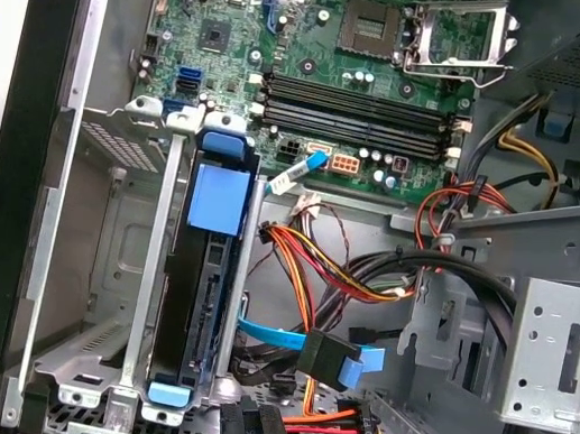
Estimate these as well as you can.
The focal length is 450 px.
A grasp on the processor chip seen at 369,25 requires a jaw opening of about 4.1 cm.
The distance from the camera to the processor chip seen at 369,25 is 32.2 cm.
